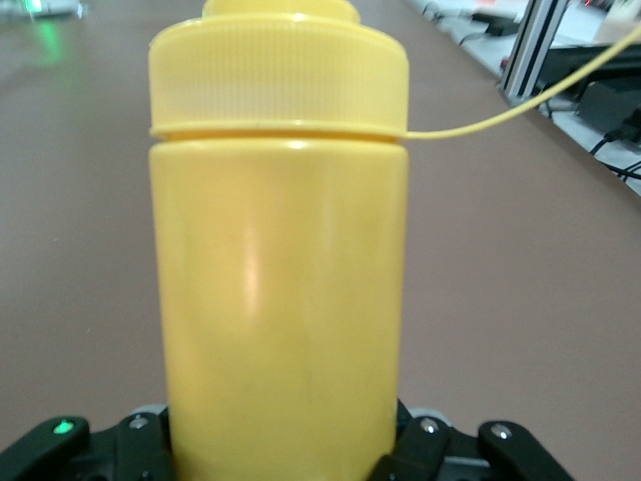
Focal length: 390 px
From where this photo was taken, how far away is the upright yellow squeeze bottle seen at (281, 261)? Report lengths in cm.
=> 7.4 centimetres.
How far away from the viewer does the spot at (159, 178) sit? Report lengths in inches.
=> 3.2 inches from the camera.
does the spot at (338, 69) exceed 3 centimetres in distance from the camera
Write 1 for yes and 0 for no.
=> 1
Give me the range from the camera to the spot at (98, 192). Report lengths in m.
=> 0.395 metres from the camera.
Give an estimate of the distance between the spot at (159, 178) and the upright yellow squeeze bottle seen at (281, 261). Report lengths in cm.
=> Around 3.2 centimetres.
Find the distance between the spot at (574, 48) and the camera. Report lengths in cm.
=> The depth is 69.0 centimetres.
